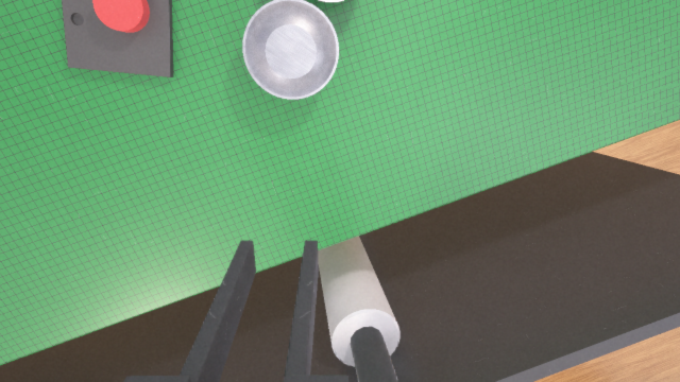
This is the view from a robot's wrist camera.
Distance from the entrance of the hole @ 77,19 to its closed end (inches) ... 0.2 in
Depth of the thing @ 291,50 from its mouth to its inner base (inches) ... 1.3 in
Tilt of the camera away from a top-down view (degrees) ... 19 deg
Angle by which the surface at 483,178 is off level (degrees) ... 0 deg
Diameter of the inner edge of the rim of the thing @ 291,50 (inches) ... 3.4 in
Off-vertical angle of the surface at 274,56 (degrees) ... 90 deg
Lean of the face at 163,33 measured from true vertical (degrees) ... 90 deg
